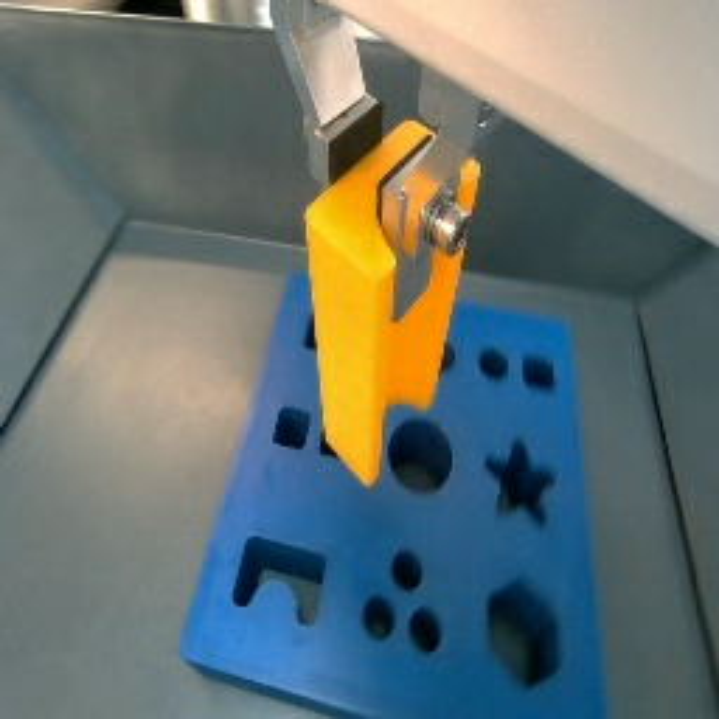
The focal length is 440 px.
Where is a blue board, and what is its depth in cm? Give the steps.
Location: (462, 582)
Edge pixels: (232, 480), (587, 539)
Apparent size = sqrt((587 - 232)**2 + (539 - 480)**2) = 360 px
True size ~ 22.4 cm
Depth = focal length * true size / apparent size = 440 * 22.4 / 360 = 27.4 cm
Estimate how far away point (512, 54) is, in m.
0.068
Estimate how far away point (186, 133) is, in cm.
41.8
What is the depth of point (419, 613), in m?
0.252
